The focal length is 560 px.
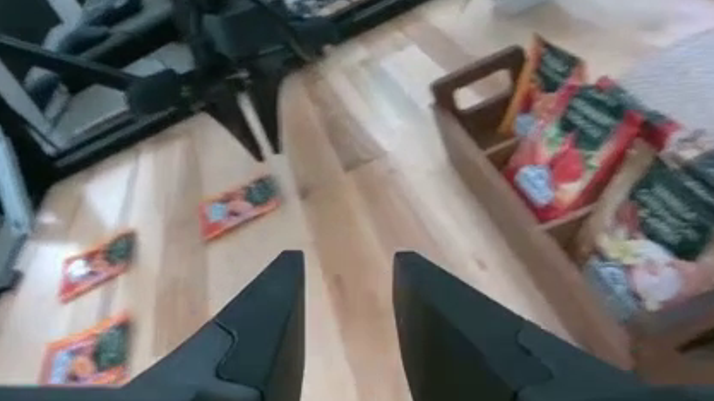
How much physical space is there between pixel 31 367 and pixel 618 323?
1.351 ft

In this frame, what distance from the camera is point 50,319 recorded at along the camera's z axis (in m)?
0.46

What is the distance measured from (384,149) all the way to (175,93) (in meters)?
0.18

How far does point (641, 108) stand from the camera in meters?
0.30

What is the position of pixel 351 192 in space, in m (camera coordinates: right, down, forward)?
(-0.005, -0.006, 0.448)

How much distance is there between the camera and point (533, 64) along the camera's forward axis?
0.38 metres

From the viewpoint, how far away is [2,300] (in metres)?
0.51

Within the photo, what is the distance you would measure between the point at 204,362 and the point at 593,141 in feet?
0.88

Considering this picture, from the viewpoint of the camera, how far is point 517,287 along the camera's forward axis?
32.1 cm

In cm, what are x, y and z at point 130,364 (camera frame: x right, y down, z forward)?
(-15.9, 11.5, 38.1)

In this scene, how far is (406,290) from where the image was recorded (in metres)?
0.10

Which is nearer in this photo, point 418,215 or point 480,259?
point 480,259

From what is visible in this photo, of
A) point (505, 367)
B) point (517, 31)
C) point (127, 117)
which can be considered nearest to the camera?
point (505, 367)

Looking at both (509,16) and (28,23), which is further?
(28,23)

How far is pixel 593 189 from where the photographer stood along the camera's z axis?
0.28 meters

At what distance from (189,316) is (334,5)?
20.79 inches

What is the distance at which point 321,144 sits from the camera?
20.70 inches

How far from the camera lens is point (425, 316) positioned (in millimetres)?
87

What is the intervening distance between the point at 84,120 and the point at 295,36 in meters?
0.48

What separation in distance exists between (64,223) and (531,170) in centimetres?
51.2

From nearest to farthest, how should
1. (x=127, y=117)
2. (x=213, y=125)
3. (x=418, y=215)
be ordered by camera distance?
(x=418, y=215) → (x=213, y=125) → (x=127, y=117)

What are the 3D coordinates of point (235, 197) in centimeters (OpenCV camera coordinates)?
(-11.2, -0.2, 50.3)

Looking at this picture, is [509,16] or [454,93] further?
[509,16]
